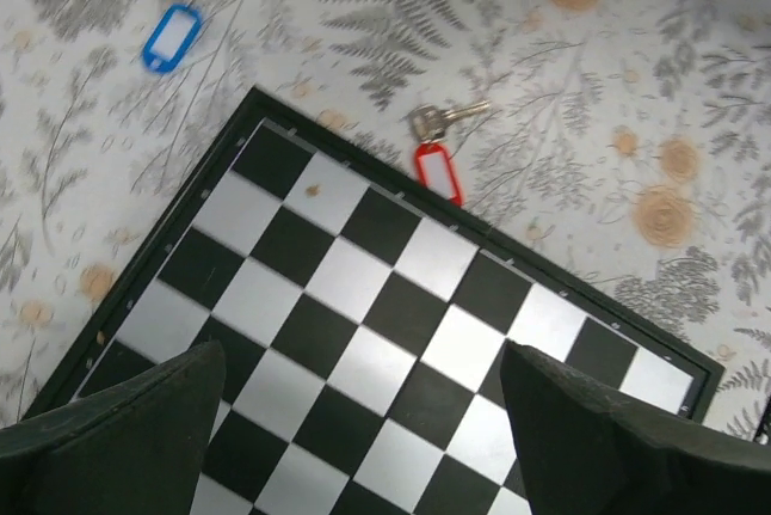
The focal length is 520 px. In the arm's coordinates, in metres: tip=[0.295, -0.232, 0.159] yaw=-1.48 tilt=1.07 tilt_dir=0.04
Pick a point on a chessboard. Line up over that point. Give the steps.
Chessboard: pixel (362, 293)
Going straight down, the gripper lands at: (341, 373)
Error right in the image ≈ 0.011 m
Error up in the image ≈ 0.043 m
Image right, in the arm's axes = (cos(yaw), sin(yaw)) = (cos(-1.48), sin(-1.48)) = (0.091, -0.996)
Image up, in the arm's axes = (-sin(yaw), cos(yaw)) = (0.996, 0.091)
Move = error right × image right + error up × image up = 0.011 × (0.091, -0.996) + 0.043 × (0.996, 0.091) = (0.044, -0.007) m
Target = tip + move = (0.295, -0.232) + (0.044, -0.007) = (0.339, -0.239) m
Distance to move = √(0.044² + (-0.007)²) = 0.045 m
Lined up already (within 0.02 m)? 0.045 ≥ 0.02, so no
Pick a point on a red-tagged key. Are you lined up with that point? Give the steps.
Red-tagged key: pixel (436, 170)
Going straight down, the gripper lands at: (341, 373)
Error right in the image ≈ 0.058 m
Error up in the image ≈ 0.124 m
Image right, in the arm's axes = (cos(yaw), sin(yaw)) = (cos(-1.48), sin(-1.48)) = (0.091, -0.996)
Image up, in the arm's axes = (-sin(yaw), cos(yaw)) = (0.996, 0.091)
Move = error right × image right + error up × image up = 0.058 × (0.091, -0.996) + 0.124 × (0.996, 0.091) = (0.129, -0.046) m
Target = tip + move = (0.295, -0.232) + (0.129, -0.046) = (0.424, -0.278) m
Distance to move = √(0.129² + (-0.046)²) = 0.137 m
Lined up (within 0.02 m)? 0.137 ≥ 0.02, so no
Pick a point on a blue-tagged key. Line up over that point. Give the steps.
Blue-tagged key: pixel (179, 26)
Going straight down, the gripper lands at: (341, 373)
Error right in the image ≈ -0.101 m
Error up in the image ≈ 0.210 m
Image right, in the arm's axes = (cos(yaw), sin(yaw)) = (cos(-1.48), sin(-1.48)) = (0.091, -0.996)
Image up, in the arm's axes = (-sin(yaw), cos(yaw)) = (0.996, 0.091)
Move = error right × image right + error up × image up = -0.101 × (0.091, -0.996) + 0.210 × (0.996, 0.091) = (0.200, 0.120) m
Target = tip + move = (0.295, -0.232) + (0.200, 0.120) = (0.495, -0.112) m
Distance to move = √(0.200² + 0.120²) = 0.233 m
Lined up already (within 0.02 m)? 0.233 ≥ 0.02, so no
